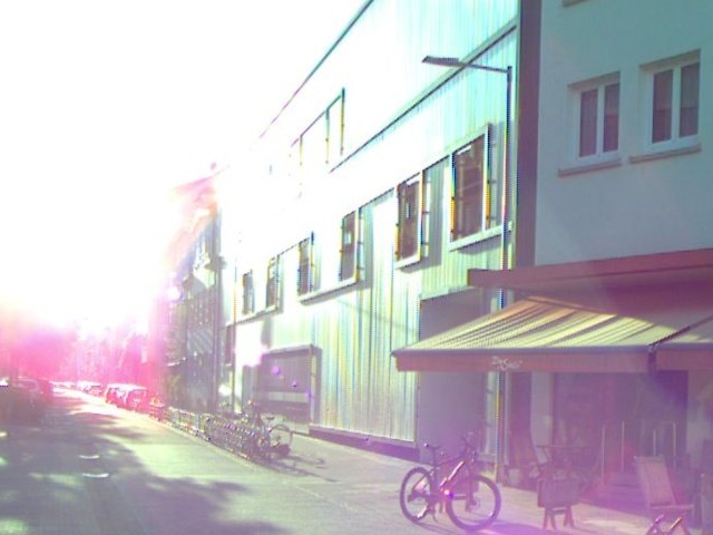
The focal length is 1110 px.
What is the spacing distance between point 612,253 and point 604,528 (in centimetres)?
623

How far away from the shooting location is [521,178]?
792 inches

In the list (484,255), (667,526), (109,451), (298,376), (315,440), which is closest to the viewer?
(667,526)

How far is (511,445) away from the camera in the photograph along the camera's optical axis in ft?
64.4

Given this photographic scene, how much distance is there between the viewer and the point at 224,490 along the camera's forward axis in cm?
1760

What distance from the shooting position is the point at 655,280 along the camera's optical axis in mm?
17412

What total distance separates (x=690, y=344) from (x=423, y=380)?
1228 cm

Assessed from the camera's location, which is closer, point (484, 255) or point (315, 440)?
point (484, 255)

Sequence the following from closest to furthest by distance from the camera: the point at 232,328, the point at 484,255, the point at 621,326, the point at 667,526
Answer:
1. the point at 667,526
2. the point at 621,326
3. the point at 484,255
4. the point at 232,328

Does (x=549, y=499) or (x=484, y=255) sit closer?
(x=549, y=499)

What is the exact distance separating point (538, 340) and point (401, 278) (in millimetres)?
11921

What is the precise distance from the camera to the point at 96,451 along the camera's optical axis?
88.5ft

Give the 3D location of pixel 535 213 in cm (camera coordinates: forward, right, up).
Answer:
(1993, 316, 89)

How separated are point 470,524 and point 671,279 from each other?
578 centimetres

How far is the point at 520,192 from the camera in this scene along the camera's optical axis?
66.0 ft

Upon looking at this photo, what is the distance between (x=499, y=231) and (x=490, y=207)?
0.61 meters

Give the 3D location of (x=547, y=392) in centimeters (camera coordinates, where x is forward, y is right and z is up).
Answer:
(1916, 331, -210)

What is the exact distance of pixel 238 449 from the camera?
2795 cm

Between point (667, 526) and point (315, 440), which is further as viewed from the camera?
point (315, 440)

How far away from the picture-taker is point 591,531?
42.4 ft

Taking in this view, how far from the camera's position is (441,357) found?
16.4 meters

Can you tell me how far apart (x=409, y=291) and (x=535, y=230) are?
264 inches

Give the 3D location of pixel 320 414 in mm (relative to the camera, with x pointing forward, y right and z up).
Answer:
(34406, -1141, -4443)
